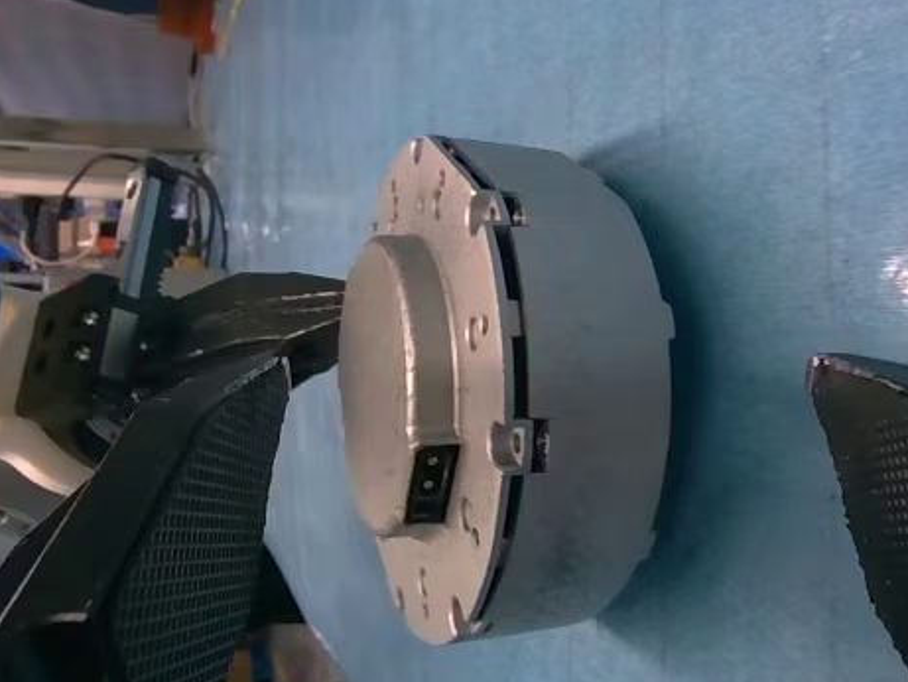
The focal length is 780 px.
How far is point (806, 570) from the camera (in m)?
0.11
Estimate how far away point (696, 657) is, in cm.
13.4
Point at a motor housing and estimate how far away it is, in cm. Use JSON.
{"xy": [580, 393], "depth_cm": 11.7}
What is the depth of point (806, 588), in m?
0.11
